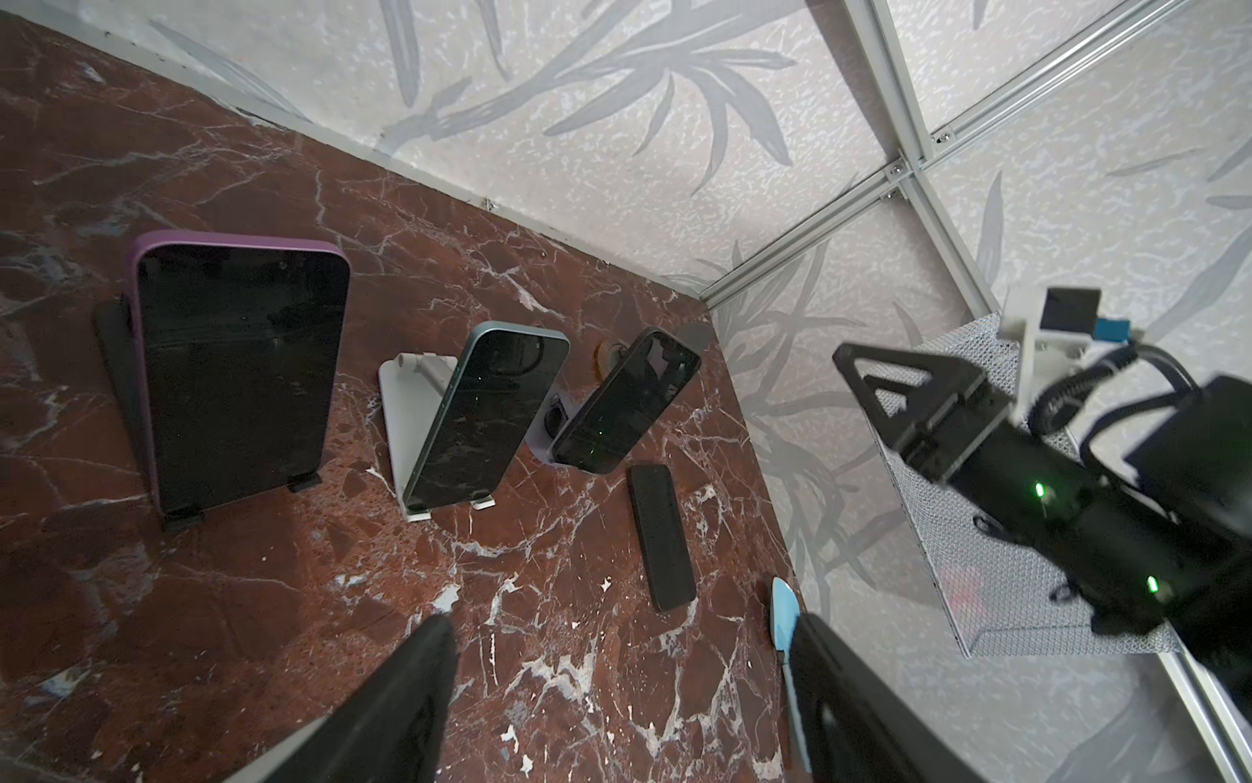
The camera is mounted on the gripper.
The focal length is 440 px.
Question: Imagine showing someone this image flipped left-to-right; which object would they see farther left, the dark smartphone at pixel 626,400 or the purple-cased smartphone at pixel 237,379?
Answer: the dark smartphone

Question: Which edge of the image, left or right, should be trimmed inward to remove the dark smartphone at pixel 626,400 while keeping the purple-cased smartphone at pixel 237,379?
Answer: right

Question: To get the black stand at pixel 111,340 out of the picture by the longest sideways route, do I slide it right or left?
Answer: right

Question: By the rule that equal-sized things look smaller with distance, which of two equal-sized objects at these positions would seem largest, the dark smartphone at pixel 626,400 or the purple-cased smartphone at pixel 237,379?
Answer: the purple-cased smartphone

